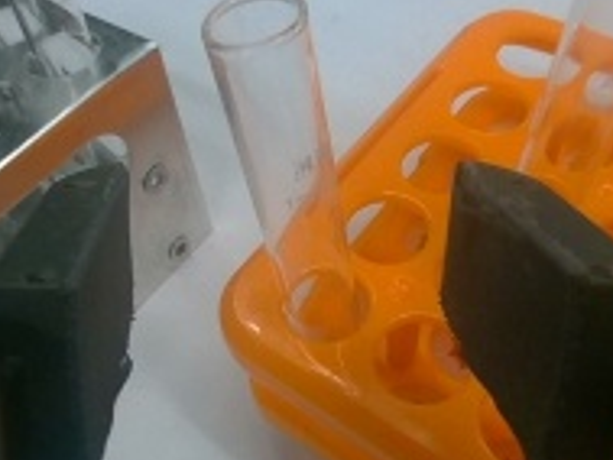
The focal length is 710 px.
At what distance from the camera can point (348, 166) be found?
166mm

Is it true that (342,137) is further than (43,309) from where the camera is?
Yes

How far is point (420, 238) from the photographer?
6.09 inches

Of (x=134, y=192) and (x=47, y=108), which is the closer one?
(x=47, y=108)

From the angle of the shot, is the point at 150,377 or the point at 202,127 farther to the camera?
the point at 202,127

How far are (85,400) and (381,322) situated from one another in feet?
0.253

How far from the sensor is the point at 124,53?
16.4 centimetres

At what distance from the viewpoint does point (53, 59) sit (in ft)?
0.533

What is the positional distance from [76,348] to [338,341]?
0.075 meters

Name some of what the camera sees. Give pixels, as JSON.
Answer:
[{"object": "clear test tube", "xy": [283, 147]}]

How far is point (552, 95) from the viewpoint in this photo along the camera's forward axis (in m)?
0.129

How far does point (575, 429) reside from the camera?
0.078 m

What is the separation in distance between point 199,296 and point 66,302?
0.139 metres

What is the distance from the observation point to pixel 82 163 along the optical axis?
0.545ft

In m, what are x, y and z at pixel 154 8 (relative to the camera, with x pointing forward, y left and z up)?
(0.302, 0.067, 0.097)

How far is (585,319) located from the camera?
7.4 cm

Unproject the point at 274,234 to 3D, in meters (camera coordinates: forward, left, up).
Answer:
(0.128, 0.006, -0.001)

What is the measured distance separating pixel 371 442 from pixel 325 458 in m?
0.031
